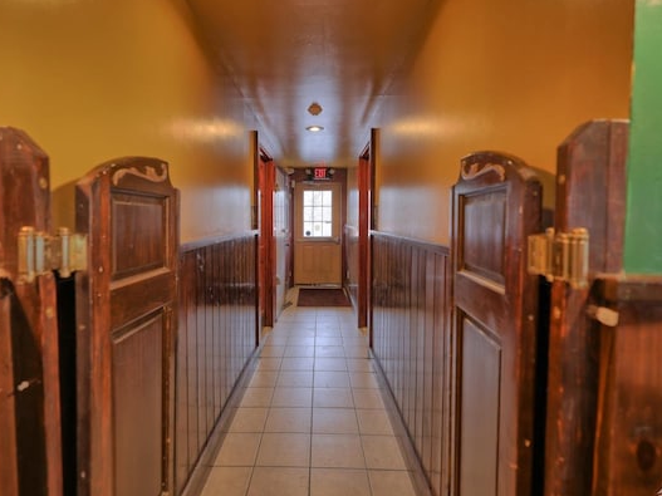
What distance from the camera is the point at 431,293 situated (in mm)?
1767

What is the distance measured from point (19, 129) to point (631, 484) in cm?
129

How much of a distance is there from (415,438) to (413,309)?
0.64 metres

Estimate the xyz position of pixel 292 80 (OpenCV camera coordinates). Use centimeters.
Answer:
(-26, -109, 265)

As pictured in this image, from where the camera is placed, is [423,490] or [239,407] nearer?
[423,490]

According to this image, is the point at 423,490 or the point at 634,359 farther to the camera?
the point at 423,490

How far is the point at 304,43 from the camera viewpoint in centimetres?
209

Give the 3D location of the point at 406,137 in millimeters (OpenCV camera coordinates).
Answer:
(429, -637, 2387)

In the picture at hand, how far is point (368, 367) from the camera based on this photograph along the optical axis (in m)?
3.52

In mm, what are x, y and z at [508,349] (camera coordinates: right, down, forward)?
(379, 218, 918)

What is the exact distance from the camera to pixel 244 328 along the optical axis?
3.18m

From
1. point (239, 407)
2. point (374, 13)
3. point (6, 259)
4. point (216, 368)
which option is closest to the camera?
point (6, 259)

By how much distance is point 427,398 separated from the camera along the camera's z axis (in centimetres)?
184

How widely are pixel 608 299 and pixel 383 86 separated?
92.8 inches

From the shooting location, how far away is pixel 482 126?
1281 millimetres

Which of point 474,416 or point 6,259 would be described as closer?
point 6,259

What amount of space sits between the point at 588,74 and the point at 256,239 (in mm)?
3243

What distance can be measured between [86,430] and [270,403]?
2.03 metres

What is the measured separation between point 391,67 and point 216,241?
56.7 inches

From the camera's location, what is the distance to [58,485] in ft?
2.78

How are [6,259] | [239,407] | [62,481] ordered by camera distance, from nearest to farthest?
[6,259], [62,481], [239,407]

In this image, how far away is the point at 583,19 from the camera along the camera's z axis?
0.82m

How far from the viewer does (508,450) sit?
903 millimetres
